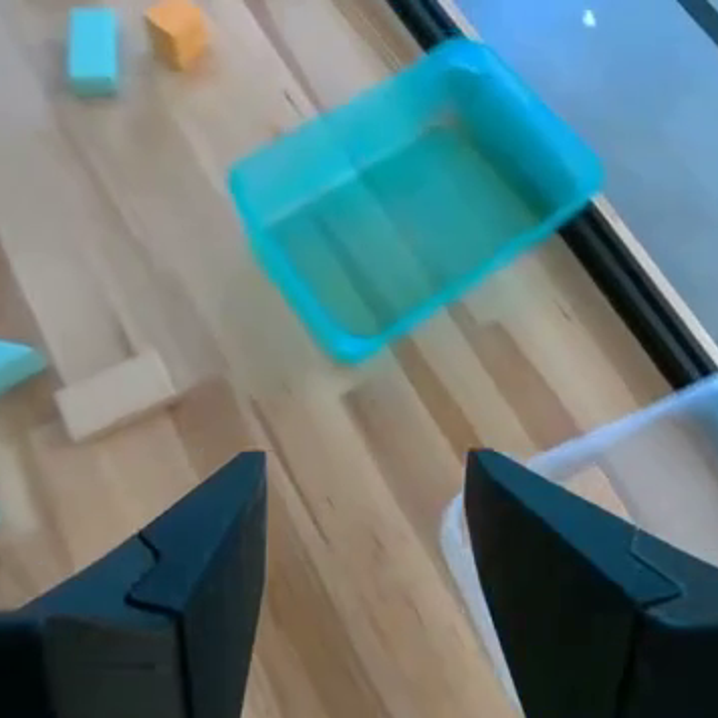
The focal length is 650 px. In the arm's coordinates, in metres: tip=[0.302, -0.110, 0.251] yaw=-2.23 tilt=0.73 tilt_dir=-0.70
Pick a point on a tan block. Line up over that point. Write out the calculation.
Tan block: pixel (128, 392)
Going straight down, the gripper lands at: (316, 574)
Offset right in the image ≈ -0.106 m
Offset up in the image ≈ 0.095 m
Image right, in the arm's axes = (cos(yaw), sin(yaw)) = (cos(-2.23), sin(-2.23)) = (-0.612, -0.790)
Image up, in the arm's axes = (-sin(yaw), cos(yaw)) = (0.790, -0.612)
Move = offset right * image right + offset up * image up = -0.106 * (-0.612, -0.790) + 0.095 * (0.790, -0.612) = (0.140, 0.026) m
New position = tip + move = (0.302, -0.110) + (0.140, 0.026) = (0.442, -0.084) m
Length of the move = sqrt(0.140^2 + 0.026^2) = 0.142 m
Lined up before the move (within 0.02 m)? 0.142 >= 0.02, so no
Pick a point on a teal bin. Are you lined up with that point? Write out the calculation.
Teal bin: pixel (436, 174)
Going straight down, the gripper lands at: (316, 574)
Offset right in the image ≈ 0.080 m
Offset up in the image ≈ 0.254 m
Image right, in the arm's axes = (cos(yaw), sin(yaw)) = (cos(-2.23), sin(-2.23)) = (-0.612, -0.790)
Image up, in the arm's axes = (-sin(yaw), cos(yaw)) = (0.790, -0.612)
Move = offset right * image right + offset up * image up = 0.080 * (-0.612, -0.790) + 0.254 * (0.790, -0.612) = (0.152, -0.219) m
New position = tip + move = (0.302, -0.110) + (0.152, -0.219) = (0.454, -0.329) m
Length of the move = sqrt(0.152^2 + (-0.219)^2) = 0.267 m
Lined up (within 0.02 m)? 0.267 >= 0.02, so no
